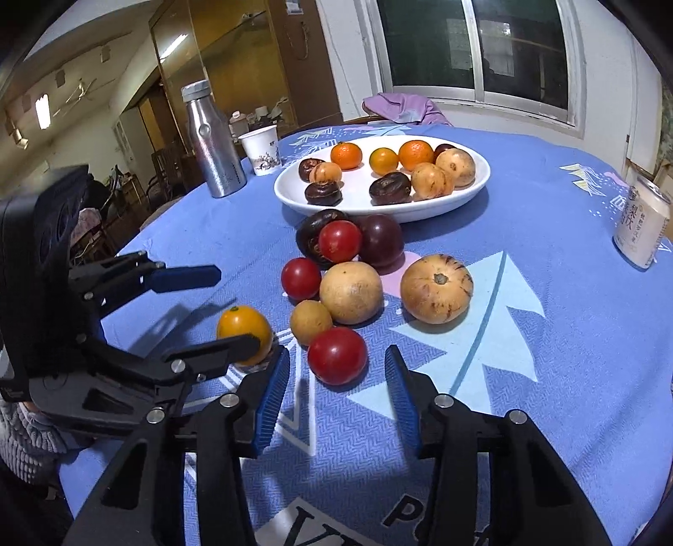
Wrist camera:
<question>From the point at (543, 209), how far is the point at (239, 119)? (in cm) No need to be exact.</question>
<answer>Somewhere around 143 cm.</answer>
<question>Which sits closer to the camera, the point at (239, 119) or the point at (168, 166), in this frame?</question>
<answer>The point at (239, 119) is nearer the lens.</answer>
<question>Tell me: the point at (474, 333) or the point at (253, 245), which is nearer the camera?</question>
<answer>The nearer one is the point at (474, 333).</answer>
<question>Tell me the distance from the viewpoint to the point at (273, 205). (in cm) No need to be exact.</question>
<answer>Looks like 33 cm.</answer>
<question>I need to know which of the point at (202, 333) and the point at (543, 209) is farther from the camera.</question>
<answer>The point at (543, 209) is the farther one.</answer>
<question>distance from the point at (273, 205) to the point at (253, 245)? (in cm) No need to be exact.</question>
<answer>My estimate is 9 cm.</answer>
